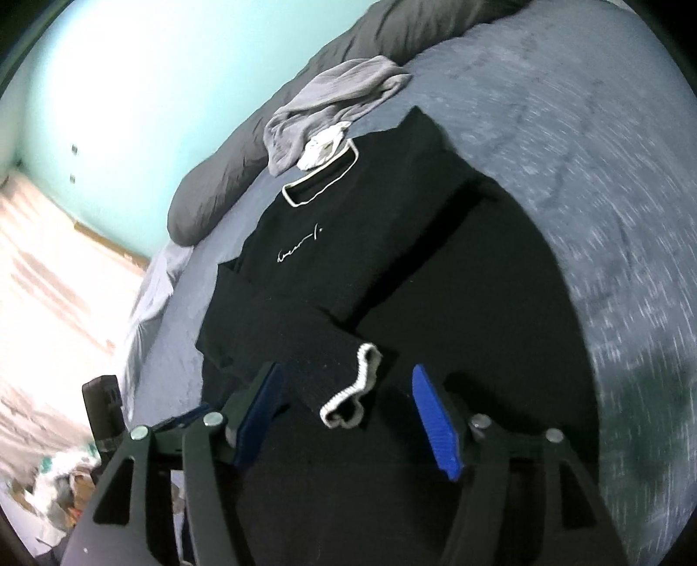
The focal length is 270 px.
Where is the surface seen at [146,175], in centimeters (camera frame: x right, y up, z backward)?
(-115.5, 71.2, -108.7)

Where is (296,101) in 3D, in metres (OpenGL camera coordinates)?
(-0.136, 0.521, -0.556)

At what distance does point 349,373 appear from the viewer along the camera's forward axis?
0.16m

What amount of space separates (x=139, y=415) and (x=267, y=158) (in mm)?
975

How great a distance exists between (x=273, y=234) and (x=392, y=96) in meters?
0.39

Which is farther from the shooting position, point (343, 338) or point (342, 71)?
point (342, 71)

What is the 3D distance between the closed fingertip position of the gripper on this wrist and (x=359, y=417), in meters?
0.05

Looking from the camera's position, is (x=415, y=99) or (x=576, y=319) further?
(x=415, y=99)

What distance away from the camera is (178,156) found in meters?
1.03

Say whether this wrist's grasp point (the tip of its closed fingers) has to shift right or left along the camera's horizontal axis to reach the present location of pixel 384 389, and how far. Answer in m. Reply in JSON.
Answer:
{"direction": "right", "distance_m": 0.022}

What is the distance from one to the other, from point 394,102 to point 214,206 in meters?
0.78

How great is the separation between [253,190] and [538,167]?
0.81 m

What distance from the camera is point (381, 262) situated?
18.4 centimetres

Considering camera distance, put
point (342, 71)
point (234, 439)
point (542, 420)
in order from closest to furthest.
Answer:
point (234, 439) → point (542, 420) → point (342, 71)

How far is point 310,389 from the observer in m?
0.17

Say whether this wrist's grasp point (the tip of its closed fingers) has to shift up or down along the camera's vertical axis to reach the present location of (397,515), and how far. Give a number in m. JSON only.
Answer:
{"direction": "down", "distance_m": 0.074}

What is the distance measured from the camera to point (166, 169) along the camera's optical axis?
3.535 feet

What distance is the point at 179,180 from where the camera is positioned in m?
1.15

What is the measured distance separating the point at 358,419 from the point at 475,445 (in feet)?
0.34

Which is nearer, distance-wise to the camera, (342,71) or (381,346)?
(381,346)

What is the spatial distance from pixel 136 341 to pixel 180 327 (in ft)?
1.53

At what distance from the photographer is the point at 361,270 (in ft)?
0.64

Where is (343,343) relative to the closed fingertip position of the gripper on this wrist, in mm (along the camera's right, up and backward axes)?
(-4, 8, -43)

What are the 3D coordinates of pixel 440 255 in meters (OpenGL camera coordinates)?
(0.064, 0.030, -0.175)

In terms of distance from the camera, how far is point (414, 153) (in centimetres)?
21.6

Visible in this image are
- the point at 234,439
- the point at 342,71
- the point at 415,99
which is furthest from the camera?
the point at 342,71

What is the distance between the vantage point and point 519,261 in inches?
5.14
